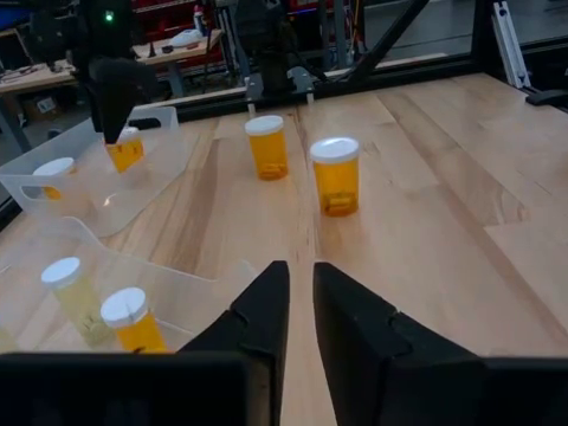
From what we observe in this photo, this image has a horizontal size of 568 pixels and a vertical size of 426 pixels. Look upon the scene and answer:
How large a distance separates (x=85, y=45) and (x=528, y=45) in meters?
0.700

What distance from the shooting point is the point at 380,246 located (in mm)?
332

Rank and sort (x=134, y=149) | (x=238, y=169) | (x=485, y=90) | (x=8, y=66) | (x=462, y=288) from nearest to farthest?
(x=462, y=288) → (x=134, y=149) → (x=238, y=169) → (x=485, y=90) → (x=8, y=66)

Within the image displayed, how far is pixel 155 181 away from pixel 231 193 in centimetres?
10.5

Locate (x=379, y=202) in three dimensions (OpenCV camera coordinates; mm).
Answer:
(96, -10, 390)

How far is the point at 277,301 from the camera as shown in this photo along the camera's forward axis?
80mm

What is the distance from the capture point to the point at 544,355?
0.747 ft

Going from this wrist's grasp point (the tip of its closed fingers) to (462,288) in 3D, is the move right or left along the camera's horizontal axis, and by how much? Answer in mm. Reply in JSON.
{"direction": "right", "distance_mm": 123}

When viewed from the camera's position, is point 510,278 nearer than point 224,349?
No

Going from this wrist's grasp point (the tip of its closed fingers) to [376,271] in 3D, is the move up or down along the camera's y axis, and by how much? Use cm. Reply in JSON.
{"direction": "down", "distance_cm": 2.6}

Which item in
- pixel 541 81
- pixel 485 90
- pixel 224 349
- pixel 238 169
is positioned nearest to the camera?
pixel 224 349

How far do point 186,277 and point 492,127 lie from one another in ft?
1.396

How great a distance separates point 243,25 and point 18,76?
2.504 meters

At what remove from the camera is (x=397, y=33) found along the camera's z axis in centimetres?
69.1

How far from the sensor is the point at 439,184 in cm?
40.4

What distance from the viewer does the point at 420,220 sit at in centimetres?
35.5

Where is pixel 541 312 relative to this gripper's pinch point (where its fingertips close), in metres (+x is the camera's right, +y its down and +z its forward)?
(0.161, 0.045, 0.143)

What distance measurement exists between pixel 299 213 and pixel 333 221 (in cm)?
3.8

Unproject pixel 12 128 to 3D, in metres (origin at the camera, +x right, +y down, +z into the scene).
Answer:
(-1.992, -0.620, 2.723)

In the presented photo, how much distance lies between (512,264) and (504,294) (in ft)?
0.113

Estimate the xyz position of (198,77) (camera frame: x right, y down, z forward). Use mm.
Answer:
(-757, -1189, 3347)

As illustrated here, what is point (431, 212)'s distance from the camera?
14.31 inches

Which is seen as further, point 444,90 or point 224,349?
point 444,90

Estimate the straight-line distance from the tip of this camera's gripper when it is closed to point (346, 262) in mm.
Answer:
218

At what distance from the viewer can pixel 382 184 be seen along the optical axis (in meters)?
0.421

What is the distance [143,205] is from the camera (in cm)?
45.9

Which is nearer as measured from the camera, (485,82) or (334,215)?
(334,215)
